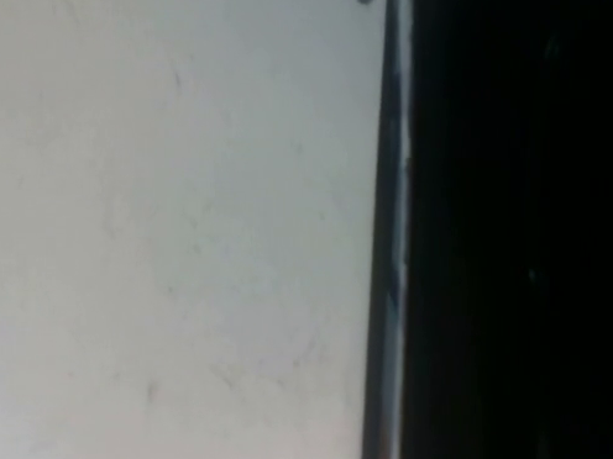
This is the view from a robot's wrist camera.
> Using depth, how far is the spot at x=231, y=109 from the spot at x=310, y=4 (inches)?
The actual distance between the spot at x=231, y=109 and the spot at x=310, y=4 is close to 1.1 inches.
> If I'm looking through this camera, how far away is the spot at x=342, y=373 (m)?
The estimated depth of the spot at x=342, y=373 from the camera is 0.166 meters.
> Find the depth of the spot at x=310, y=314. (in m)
In this image, the depth of the spot at x=310, y=314 is roughly 0.165 meters.
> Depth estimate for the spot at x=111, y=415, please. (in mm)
The range from the camera to the spot at x=111, y=415 is 171 millimeters.
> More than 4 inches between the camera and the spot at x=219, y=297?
yes
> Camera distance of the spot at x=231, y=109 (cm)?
The range from the camera to the spot at x=231, y=109 is 16.2 centimeters.
